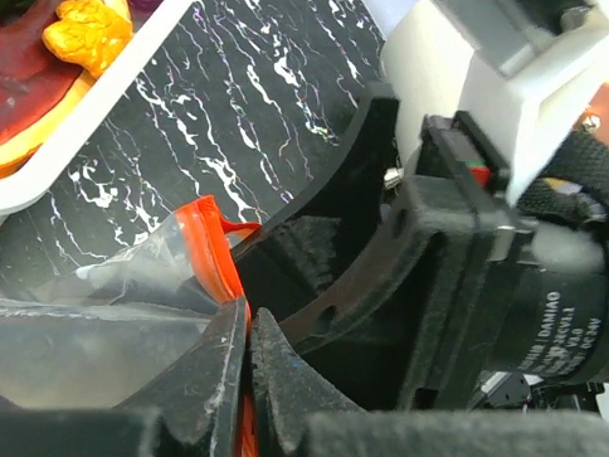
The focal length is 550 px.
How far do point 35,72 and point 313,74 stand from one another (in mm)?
398

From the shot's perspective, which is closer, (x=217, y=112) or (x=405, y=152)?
(x=217, y=112)

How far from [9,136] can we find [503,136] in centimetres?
29.7

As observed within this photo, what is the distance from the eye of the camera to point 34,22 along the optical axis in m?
0.37

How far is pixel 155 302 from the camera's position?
16.9 cm

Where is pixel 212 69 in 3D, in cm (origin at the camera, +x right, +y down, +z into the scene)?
(-10.2, -17.2, 59.0)

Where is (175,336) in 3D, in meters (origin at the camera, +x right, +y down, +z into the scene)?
(-0.037, 0.031, 0.153)

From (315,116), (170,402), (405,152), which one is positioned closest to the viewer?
(170,402)

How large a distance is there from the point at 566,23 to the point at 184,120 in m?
0.44

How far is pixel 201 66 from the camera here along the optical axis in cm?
58.4

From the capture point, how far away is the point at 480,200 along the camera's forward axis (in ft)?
0.43

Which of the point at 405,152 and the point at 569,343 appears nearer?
the point at 569,343

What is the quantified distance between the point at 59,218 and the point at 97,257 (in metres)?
0.04

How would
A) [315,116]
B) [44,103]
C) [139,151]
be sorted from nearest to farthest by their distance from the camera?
1. [44,103]
2. [139,151]
3. [315,116]

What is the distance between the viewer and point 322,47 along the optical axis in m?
0.73

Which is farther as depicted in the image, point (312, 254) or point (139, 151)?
point (139, 151)

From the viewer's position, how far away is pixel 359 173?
0.20m

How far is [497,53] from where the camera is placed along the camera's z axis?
0.463 feet

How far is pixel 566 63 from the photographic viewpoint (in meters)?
0.14

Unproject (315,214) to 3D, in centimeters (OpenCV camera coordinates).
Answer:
(0.3, -0.5, 20.6)

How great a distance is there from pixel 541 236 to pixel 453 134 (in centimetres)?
4.0

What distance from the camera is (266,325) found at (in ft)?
0.40

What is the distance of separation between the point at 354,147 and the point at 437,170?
50 mm
